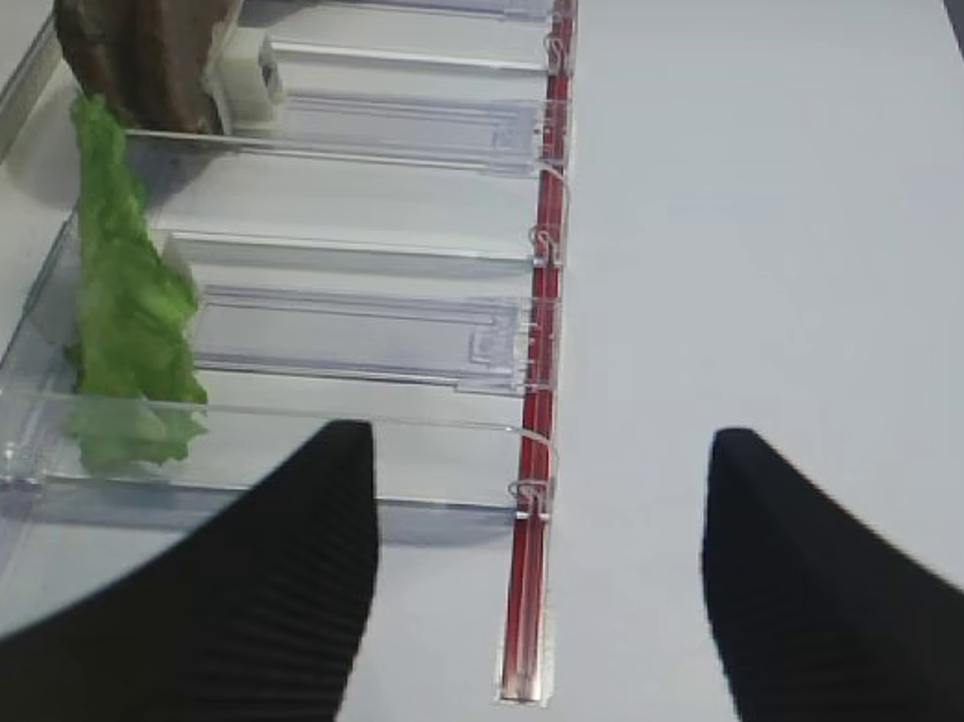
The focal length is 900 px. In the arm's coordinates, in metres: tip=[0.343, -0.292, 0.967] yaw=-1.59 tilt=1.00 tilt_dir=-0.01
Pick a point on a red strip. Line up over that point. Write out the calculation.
Red strip: pixel (545, 333)
Spot straight below the gripper: (557, 715)
Error right in the image ≈ -0.004 m
Error up in the image ≈ 0.132 m
Image right, in the arm's axes = (cos(yaw), sin(yaw)) = (cos(-1.59), sin(-1.59)) = (-0.019, -1.000)
Image up, in the arm's axes = (-sin(yaw), cos(yaw)) = (1.000, -0.019)
Move = error right · image right + error up · image up = -0.004 · (-0.019, -1.000) + 0.132 · (1.000, -0.019) = (0.132, 0.001) m
Target = tip + move = (0.343, -0.292) + (0.132, 0.001) = (0.475, -0.291) m
Distance to move = √(0.132² + 0.001²) = 0.132 m
Lined up to begin with (within 0.02 m)? 0.132 ≥ 0.02, so no
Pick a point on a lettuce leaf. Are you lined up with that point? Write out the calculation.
Lettuce leaf: pixel (130, 303)
Spot straight below the gripper: (557, 715)
Error right in the image ≈ -0.119 m
Error up in the image ≈ 0.093 m
Image right, in the arm's axes = (cos(yaw), sin(yaw)) = (cos(-1.59), sin(-1.59)) = (-0.019, -1.000)
Image up, in the arm's axes = (-sin(yaw), cos(yaw)) = (1.000, -0.019)
Move = error right · image right + error up · image up = -0.119 · (-0.019, -1.000) + 0.093 · (1.000, -0.019) = (0.095, 0.117) m
Target = tip + move = (0.343, -0.292) + (0.095, 0.117) = (0.438, -0.175) m
Distance to move = √(0.095² + 0.117²) = 0.151 m
Lined up (within 0.02 m)? 0.151 ≥ 0.02, so no
